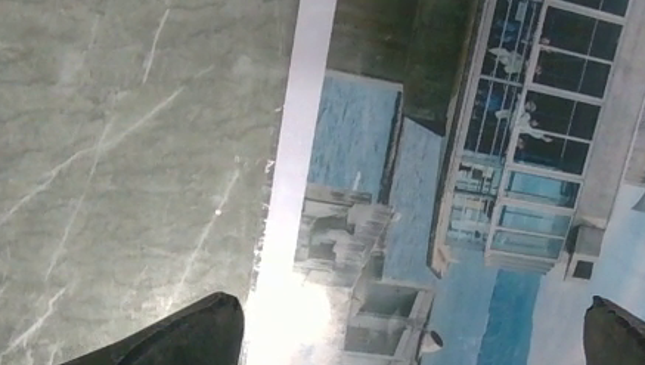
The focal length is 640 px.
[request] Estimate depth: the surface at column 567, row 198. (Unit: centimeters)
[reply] 28.4 centimeters.
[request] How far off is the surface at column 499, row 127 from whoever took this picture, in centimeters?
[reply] 27.8 centimeters.
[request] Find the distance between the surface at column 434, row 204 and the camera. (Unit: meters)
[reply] 0.285 meters.
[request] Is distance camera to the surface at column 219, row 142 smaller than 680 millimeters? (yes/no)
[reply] Yes.
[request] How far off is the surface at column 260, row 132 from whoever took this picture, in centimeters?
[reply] 28.3 centimeters.
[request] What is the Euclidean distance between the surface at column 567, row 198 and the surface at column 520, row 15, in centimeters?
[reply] 8.6 centimeters.
